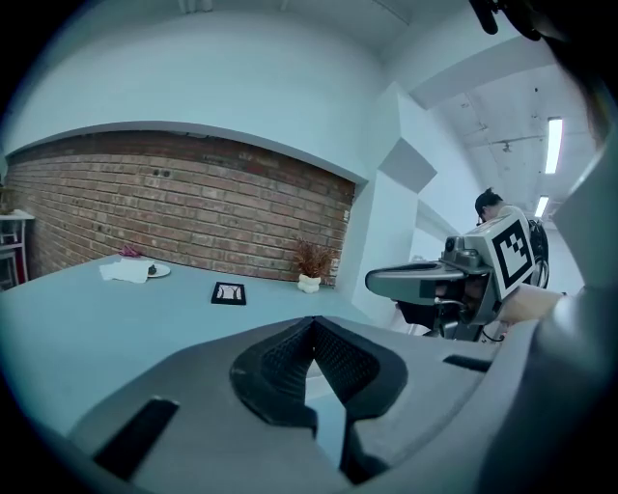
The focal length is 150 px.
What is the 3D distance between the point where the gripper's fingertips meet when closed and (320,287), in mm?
743

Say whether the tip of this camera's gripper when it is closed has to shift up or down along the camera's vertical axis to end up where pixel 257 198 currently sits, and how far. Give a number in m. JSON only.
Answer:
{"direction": "up", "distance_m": 0.301}

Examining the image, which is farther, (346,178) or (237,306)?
(346,178)

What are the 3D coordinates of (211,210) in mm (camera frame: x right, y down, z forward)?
(-485, -177, 631)

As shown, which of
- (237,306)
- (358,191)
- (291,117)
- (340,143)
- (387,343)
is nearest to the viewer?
(387,343)

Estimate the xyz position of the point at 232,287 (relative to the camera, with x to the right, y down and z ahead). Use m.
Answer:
(-0.313, 0.163, 0.533)

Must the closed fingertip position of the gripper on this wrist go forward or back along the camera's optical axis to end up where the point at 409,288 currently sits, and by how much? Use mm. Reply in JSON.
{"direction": "forward", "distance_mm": 20}

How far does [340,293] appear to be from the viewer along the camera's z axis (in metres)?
0.848

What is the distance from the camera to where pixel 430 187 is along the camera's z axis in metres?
0.965

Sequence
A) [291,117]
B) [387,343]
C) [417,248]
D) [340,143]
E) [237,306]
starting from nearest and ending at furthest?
[387,343]
[237,306]
[291,117]
[340,143]
[417,248]

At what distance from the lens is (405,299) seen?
133 millimetres

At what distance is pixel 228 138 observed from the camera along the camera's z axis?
1.848ft

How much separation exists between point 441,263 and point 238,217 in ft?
2.522

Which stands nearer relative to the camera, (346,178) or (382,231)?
(382,231)

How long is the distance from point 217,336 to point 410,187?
1185 mm

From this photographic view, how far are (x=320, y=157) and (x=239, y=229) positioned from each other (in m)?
0.536

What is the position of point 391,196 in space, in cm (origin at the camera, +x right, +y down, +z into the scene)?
(47.3, -29.3, 76.3)

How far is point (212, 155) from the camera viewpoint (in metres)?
0.592

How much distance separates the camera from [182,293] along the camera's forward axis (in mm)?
377

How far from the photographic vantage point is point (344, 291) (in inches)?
32.35

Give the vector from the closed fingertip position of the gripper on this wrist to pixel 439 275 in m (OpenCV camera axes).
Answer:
(0.116, -0.026, 0.001)

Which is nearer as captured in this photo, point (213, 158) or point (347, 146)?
point (213, 158)

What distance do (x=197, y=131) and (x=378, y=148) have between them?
3.168 feet

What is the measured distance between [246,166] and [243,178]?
0.213 feet

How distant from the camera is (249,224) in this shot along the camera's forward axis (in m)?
0.705

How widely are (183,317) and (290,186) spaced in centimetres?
72.6

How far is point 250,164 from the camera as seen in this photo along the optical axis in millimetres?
667
